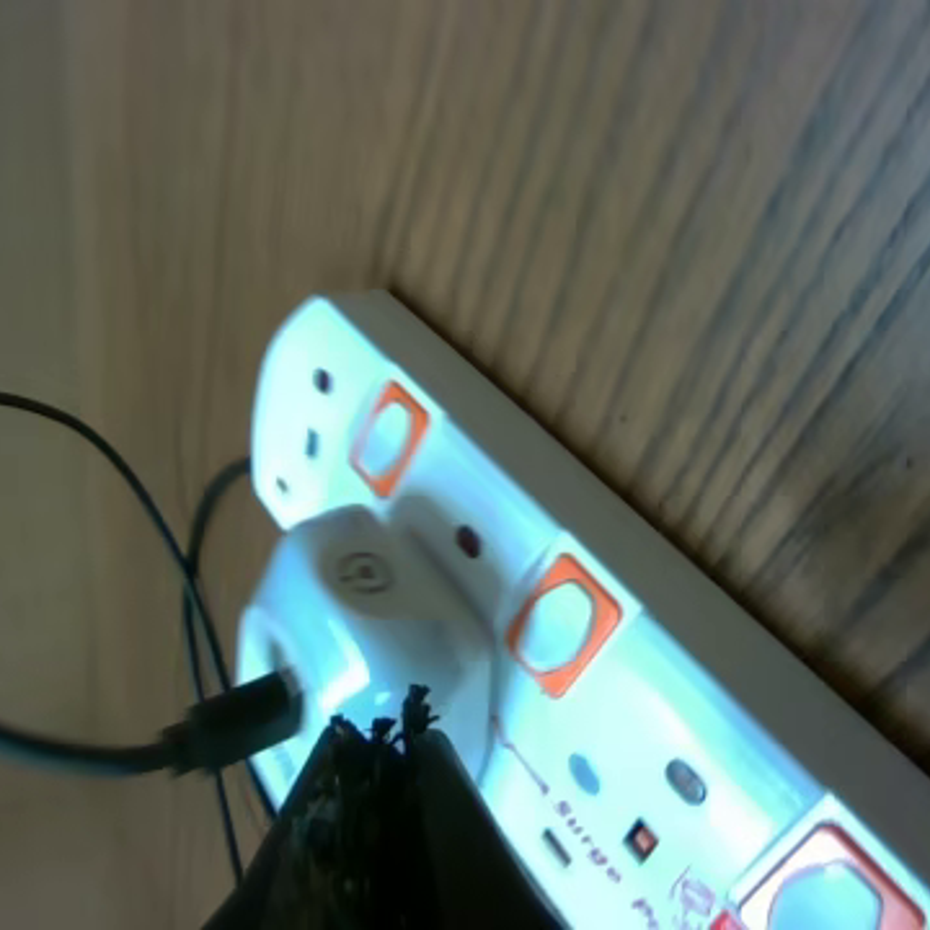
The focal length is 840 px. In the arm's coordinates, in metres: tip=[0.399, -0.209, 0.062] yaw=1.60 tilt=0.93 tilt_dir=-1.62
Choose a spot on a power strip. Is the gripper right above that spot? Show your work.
Power strip: pixel (706, 802)
Where the gripper would land: (742, 595)
Error right in the picture ~ 0.009 m (measured parallel to the ground, though from here the point appears left of the landing spot)
Error up in the picture ~ -0.025 m
Picture right, in the arm's axes = (cos(yaw), sin(yaw)) = (cos(1.60), sin(1.60)) = (-0.029, 1.000)
Picture up, in the arm's axes = (-sin(yaw), cos(yaw)) = (-1.000, -0.029)
Move = error right * picture right + error up * picture up = 0.009 * (-0.029, 1.000) + (-0.025) * (-1.000, -0.029) = (0.025, 0.010) m
New position = tip + move = (0.399, -0.209) + (0.025, 0.010) = (0.424, -0.199) m
Distance to move = sqrt(0.025**2 + 0.010**2) = 0.027 m
Lined up (within 0.02 m)? 0.027 >= 0.02, so no
